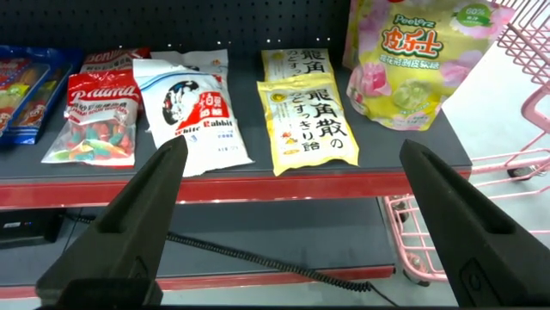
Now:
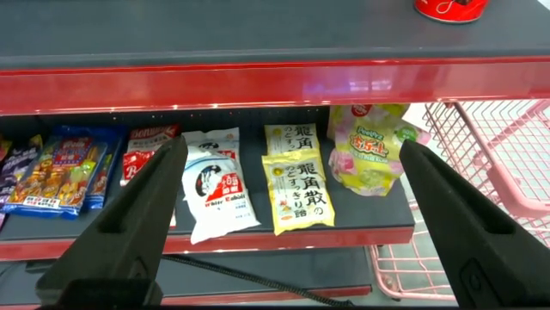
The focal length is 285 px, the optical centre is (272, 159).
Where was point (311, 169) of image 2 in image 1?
[324, 94]
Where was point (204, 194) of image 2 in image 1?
[174, 121]
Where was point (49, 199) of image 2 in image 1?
out of view
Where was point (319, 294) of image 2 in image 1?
[330, 275]
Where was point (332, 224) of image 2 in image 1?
[355, 163]
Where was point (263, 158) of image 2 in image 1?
[259, 84]
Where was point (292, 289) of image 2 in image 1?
[296, 270]
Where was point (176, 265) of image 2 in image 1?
hidden
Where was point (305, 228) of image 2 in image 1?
[318, 167]
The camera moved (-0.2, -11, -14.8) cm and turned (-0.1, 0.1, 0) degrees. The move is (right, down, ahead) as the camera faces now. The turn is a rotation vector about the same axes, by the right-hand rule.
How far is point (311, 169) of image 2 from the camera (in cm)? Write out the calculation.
In image 1: (324, 94)
Lens distortion: small
With the camera's turn undone = (324, 94) rotated by (0.1, -0.1, 0) degrees = (324, 93)
Shift in y = 93 − 169 = -76 px
Pixels from centre = 93 − 159 = -66 px
Depth = (focal length × move down − pixels from centre × move ahead) / shift = (285 × (-11) − (-66) × (-14.8)) / (-76) = (-3135 − 976.8) / (-76) = -4111.8 / (-76) = 54.1 cm
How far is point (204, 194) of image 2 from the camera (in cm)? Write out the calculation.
In image 1: (174, 121)
Lens distortion: small
With the camera's turn undone = (174, 121) rotated by (0.1, -0.1, 0) degrees = (173, 120)
Shift in y = 120 − 194 = -74 px
Pixels from centre = 120 − 159 = -39 px
Depth = (focal length × move down − pixels from centre × move ahead) / shift = (285 × (-11) − (-39) × (-14.8)) / (-74) = (-3135 − 577.2) / (-74) = -3712.2 / (-74) = 50.2 cm
